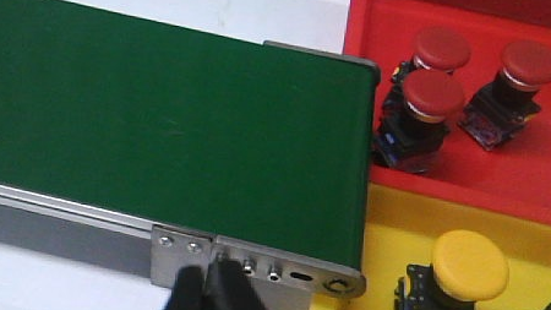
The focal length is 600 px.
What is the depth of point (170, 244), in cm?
32.2
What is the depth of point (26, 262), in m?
0.37
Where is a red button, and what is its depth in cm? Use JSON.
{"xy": [443, 49], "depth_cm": 39.7}
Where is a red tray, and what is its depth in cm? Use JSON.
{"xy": [541, 178], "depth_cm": 43.3}
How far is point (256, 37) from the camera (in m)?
0.51
